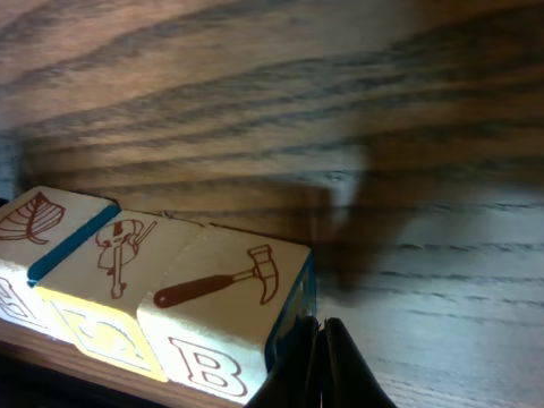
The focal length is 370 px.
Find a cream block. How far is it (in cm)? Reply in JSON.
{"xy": [94, 288], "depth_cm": 8.3}
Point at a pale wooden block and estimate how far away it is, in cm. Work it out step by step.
Position in the image: (19, 241)
Opposite edges: (2, 317), (53, 188)
Apparent size = √((53 - 2)² + (317 - 188)²) = 139 px
Actual size ≈ 3.8 cm
Depth = focal length · actual size / apparent size = 370 · 3.8 / 139 = 10.1 cm
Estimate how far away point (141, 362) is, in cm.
9.1
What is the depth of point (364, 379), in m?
0.062
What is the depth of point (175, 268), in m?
0.086
